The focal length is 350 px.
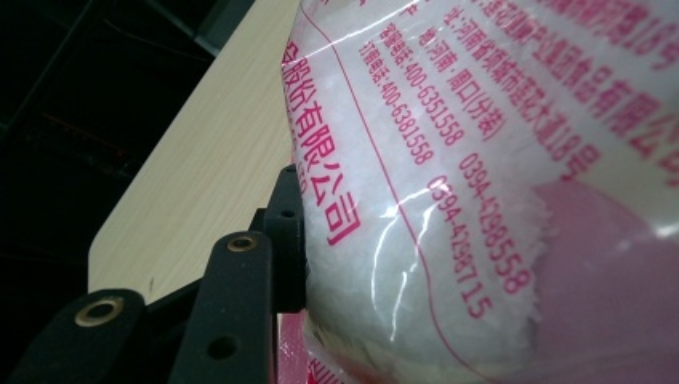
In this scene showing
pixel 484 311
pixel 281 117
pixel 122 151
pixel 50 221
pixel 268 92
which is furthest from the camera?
pixel 122 151

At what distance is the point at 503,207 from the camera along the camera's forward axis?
63 millimetres

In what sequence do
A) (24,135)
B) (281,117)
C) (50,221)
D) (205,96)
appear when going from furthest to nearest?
(50,221), (24,135), (205,96), (281,117)

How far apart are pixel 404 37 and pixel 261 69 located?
298 millimetres

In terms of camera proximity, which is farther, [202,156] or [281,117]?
[202,156]

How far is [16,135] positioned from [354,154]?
127.3cm

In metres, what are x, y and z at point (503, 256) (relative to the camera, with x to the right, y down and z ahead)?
(0.029, 0.011, 0.061)

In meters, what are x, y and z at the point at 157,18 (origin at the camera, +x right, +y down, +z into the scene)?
(-0.719, -0.690, 1.367)

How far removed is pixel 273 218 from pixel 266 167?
0.206 metres

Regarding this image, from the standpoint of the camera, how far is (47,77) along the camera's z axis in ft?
2.943

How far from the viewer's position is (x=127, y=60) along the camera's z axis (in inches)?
57.26

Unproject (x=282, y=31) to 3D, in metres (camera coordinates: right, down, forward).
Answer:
(-0.060, -0.170, 0.365)

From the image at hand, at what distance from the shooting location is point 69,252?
1.265 m

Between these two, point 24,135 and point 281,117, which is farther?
point 24,135

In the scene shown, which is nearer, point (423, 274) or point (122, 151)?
point (423, 274)

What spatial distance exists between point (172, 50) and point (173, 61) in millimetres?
52

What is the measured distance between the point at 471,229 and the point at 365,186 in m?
0.024

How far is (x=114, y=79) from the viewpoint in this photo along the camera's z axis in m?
1.475

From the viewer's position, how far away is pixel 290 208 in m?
0.085

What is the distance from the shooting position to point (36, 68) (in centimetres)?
132.2

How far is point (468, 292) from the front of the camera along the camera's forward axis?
62 mm

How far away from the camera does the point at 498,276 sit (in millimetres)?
60
